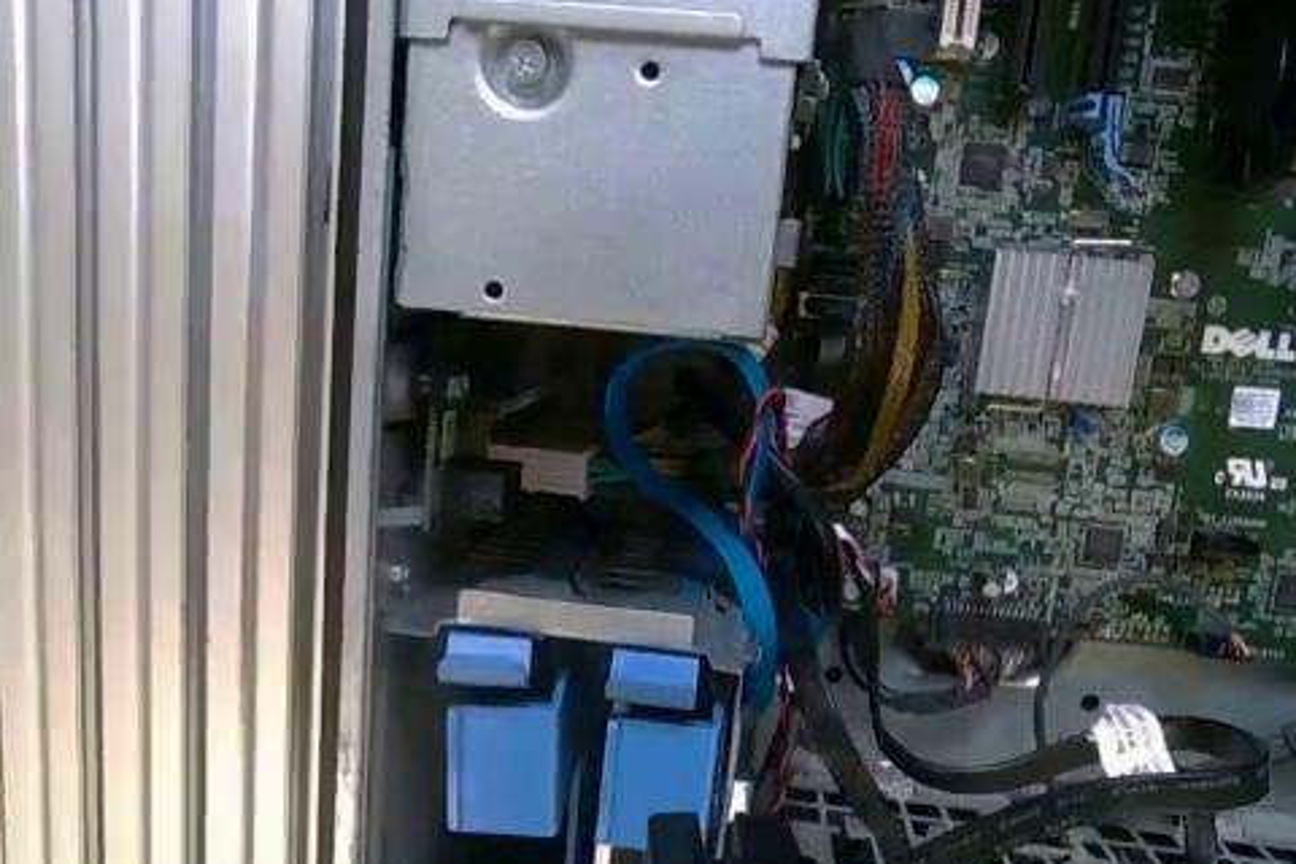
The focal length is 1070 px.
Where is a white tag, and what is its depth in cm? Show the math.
Pixel: (1127, 741)
Opposite edges: (1097, 753), (1161, 731)
Size in pixels = √((1161 - 1097)² + (753 - 731)²) = 68 px
Physical size ≈ 1.5 cm
Distance from the camera = focal length · physical size / size in pixels = 1070 · 1.5 / 68 = 23.6 cm
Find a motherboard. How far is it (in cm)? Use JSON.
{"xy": [1194, 382], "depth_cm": 30.4}
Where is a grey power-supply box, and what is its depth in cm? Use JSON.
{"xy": [603, 109], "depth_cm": 17.0}
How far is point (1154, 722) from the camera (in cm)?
22.1
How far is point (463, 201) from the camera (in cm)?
17.5
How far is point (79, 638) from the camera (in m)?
0.38
